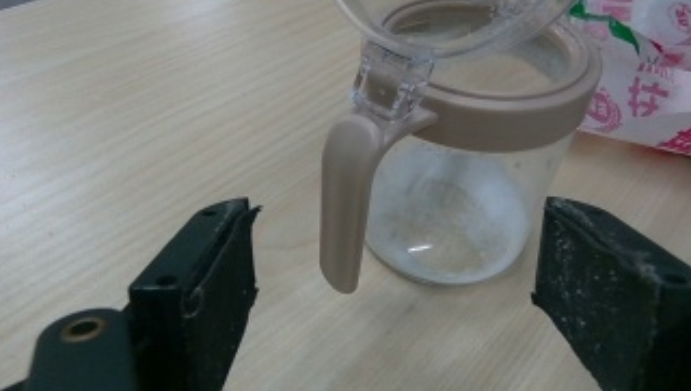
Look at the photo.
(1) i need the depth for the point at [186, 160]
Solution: It's about 251 millimeters away.
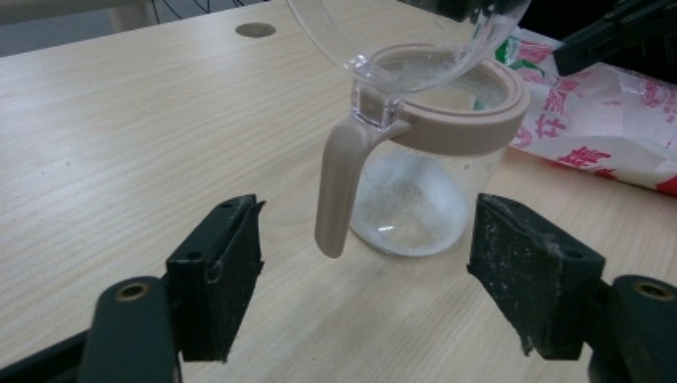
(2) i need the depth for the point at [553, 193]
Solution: It's about 245 millimeters away.
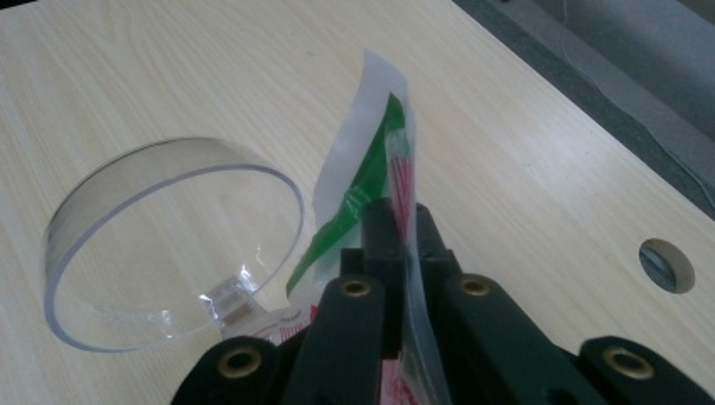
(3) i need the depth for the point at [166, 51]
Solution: It's about 343 millimeters away.
